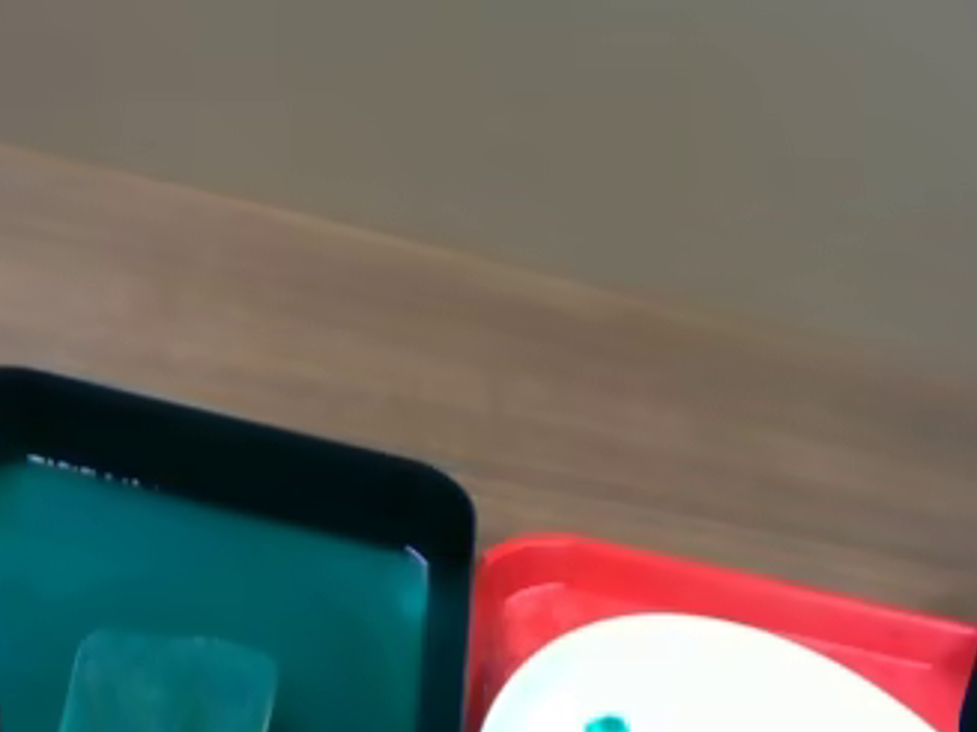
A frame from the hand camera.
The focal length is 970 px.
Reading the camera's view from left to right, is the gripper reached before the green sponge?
no

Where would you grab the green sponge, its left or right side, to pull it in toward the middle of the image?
right

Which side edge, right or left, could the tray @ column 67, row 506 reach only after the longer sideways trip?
right

